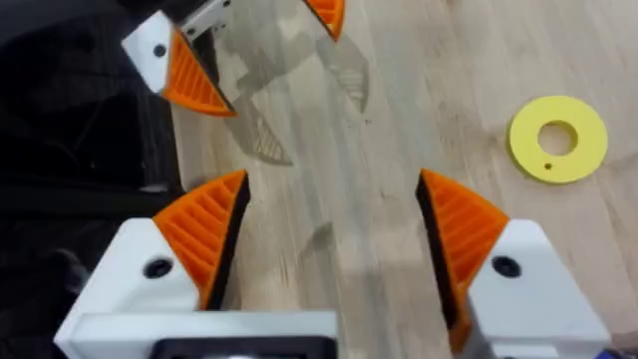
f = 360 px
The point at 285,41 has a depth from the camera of 45.7 cm.
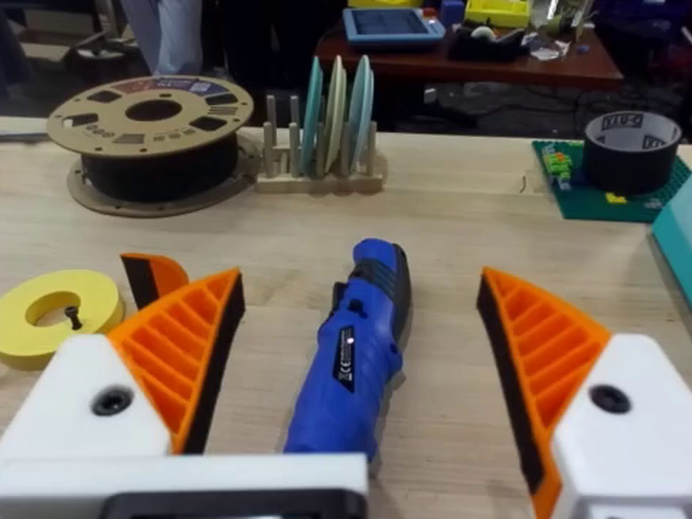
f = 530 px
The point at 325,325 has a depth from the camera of 34.2 cm.
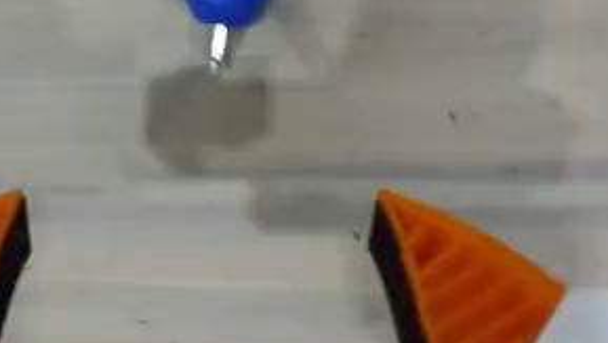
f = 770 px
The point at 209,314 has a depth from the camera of 39.0 cm.
